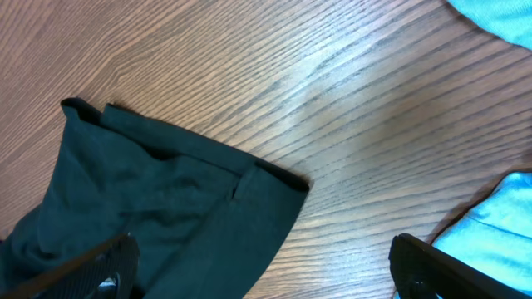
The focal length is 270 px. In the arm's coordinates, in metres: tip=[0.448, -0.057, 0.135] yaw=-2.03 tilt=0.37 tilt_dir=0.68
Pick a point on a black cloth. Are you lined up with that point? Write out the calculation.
Black cloth: pixel (150, 182)
Spot straight below the gripper: (321, 146)
Error right in the picture ≈ -0.182 m
Error up in the picture ≈ -0.058 m
Picture right, in the arm's axes = (cos(yaw), sin(yaw)) = (cos(-2.03), sin(-2.03)) = (-0.443, -0.896)
Picture up, in the arm's axes = (-sin(yaw), cos(yaw)) = (0.896, -0.443)
Move = error right × picture right + error up × picture up = -0.182 × (-0.443, -0.896) + (-0.058) × (0.896, -0.443) = (0.029, 0.189) m
New position = tip + move = (0.448, -0.057) + (0.029, 0.189) = (0.477, 0.132) m
Length of the move = √(0.029² + 0.189²) = 0.191 m
Lined up (within 0.02 m)? 0.191 ≥ 0.02, so no
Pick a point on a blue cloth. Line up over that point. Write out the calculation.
Blue cloth: pixel (503, 16)
Spot straight below the gripper: (321, 146)
Error right in the picture ≈ 0.102 m
Error up in the picture ≈ 0.092 m
Picture right, in the arm's axes = (cos(yaw), sin(yaw)) = (cos(-2.03), sin(-2.03)) = (-0.443, -0.896)
Picture up, in the arm's axes = (-sin(yaw), cos(yaw)) = (0.896, -0.443)
Move = error right × picture right + error up × picture up = 0.102 × (-0.443, -0.896) + 0.092 × (0.896, -0.443) = (0.037, -0.132) m
New position = tip + move = (0.448, -0.057) + (0.037, -0.132) = (0.485, -0.189) m
Length of the move = √(0.037² + (-0.132)²) = 0.137 m
Lined up before moving (within 0.02 m)? 0.137 ≥ 0.02, so no
